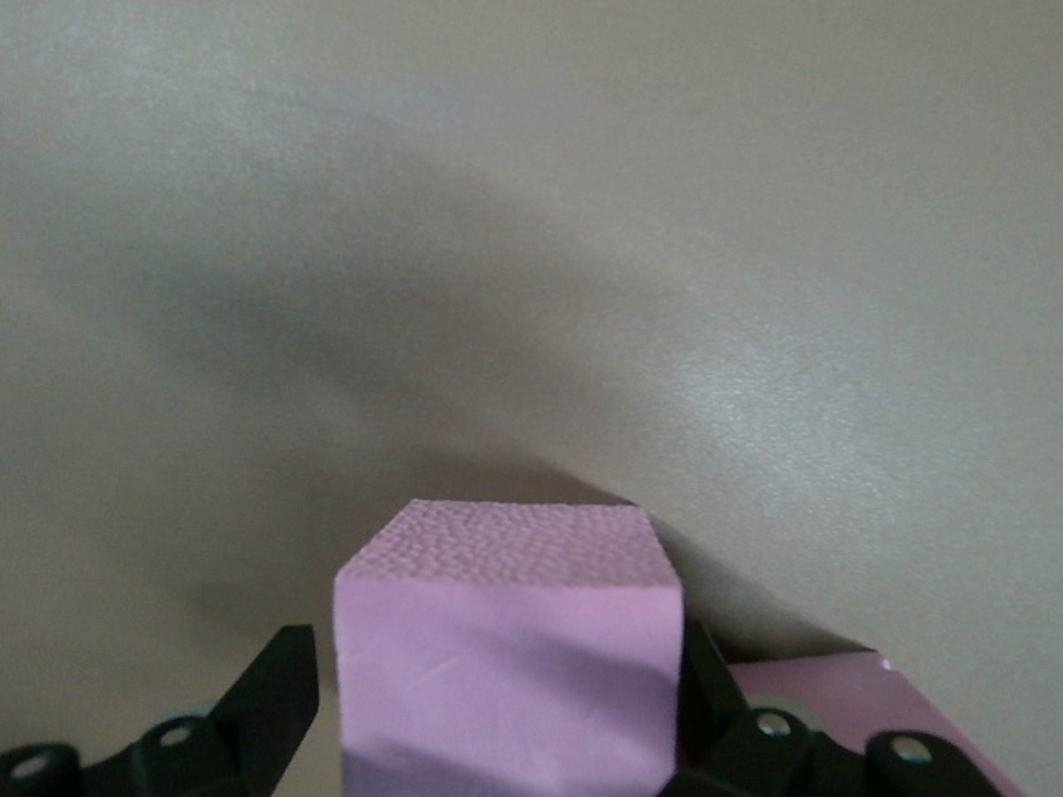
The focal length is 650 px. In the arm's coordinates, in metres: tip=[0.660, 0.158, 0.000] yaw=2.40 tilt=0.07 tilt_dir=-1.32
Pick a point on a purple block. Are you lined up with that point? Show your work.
Purple block: at (510, 631)
Going straight down, the gripper lands at: (493, 635)
Error right in the image ~ 0.010 m
Error up in the image ~ 0.029 m
Image right, in the arm's axes = (cos(yaw), sin(yaw)) = (cos(2.40), sin(2.40)) = (-0.737, 0.675)
Image up, in the arm's axes = (-sin(yaw), cos(yaw)) = (-0.675, -0.737)
Move = error right * image right + error up * image up = 0.010 * (-0.737, 0.675) + 0.029 * (-0.675, -0.737) = (-0.027, -0.015) m
Goal = tip + move = (0.660, 0.158) + (-0.027, -0.015) = (0.633, 0.143) m
Length of the move = sqrt((-0.027)**2 + (-0.015)**2) = 0.031 m
Lined up (within 0.02 m)? 0.031 >= 0.02, so no
